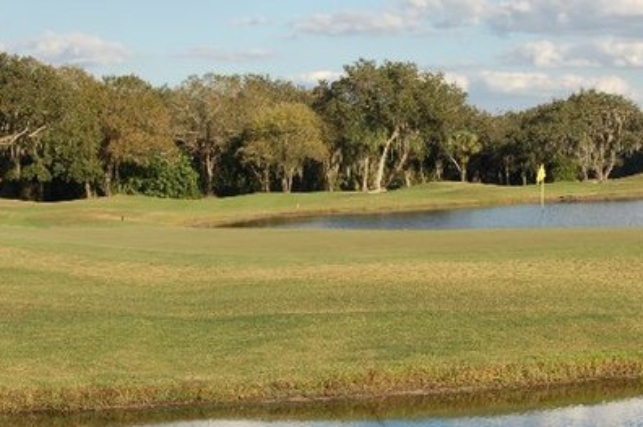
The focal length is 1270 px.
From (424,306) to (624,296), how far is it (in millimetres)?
6385

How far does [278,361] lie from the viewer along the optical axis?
2968cm

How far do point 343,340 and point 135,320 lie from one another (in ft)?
20.6

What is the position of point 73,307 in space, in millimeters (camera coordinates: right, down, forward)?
(-7034, 2677, 36777)

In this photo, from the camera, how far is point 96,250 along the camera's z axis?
49.5m

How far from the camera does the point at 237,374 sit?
93.7 ft

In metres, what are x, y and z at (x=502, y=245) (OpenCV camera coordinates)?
(7.52, 1.35, 52.67)

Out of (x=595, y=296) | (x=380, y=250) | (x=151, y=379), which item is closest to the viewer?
(x=151, y=379)

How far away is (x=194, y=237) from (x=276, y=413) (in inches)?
1369

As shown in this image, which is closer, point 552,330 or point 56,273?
point 552,330

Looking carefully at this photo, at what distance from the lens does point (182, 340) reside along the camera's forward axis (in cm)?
3191

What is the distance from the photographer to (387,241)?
56.7m

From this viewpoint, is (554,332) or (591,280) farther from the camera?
(591,280)

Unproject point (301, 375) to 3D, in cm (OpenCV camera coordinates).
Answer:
(-45, 360, 2839)

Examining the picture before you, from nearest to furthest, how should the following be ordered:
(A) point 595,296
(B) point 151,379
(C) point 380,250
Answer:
(B) point 151,379
(A) point 595,296
(C) point 380,250

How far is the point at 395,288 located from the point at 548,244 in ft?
49.3

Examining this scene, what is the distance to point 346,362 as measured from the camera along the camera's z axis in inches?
1152

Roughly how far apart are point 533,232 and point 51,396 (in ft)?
114

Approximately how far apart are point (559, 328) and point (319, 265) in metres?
15.0

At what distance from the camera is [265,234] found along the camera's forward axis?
63.0 meters

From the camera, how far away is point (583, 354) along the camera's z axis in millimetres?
30192

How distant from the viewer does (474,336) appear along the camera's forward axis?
31884 millimetres

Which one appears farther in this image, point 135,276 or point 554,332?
point 135,276
